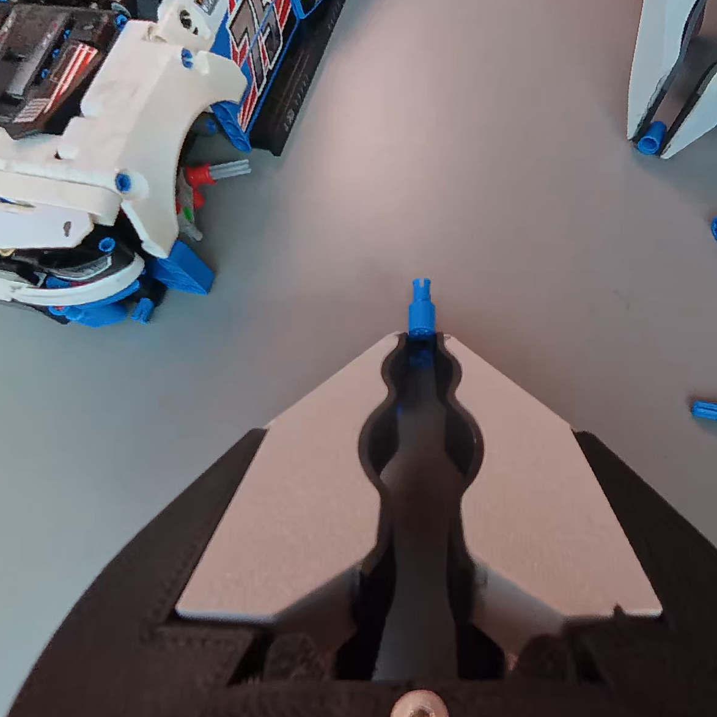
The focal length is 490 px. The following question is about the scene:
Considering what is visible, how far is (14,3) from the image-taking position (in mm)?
186

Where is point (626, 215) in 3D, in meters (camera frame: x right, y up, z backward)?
(0.094, 0.049, -0.162)

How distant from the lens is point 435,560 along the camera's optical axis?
13.6 centimetres

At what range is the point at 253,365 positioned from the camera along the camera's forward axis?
175mm

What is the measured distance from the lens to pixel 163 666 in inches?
2.35

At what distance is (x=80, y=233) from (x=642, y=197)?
0.579ft

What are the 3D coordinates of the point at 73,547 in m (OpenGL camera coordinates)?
(-0.087, -0.060, -0.165)

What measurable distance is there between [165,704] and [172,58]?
0.175 metres

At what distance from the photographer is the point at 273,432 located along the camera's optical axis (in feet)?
0.320

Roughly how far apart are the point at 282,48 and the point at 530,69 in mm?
101

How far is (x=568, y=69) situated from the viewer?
0.190 meters

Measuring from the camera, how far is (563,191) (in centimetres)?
17.1

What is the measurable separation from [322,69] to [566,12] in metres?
0.104

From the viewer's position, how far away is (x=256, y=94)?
20.5 centimetres

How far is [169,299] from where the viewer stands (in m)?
0.193

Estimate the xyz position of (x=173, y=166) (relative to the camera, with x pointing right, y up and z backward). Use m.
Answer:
(-0.054, 0.057, -0.162)

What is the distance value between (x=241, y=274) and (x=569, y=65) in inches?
5.97
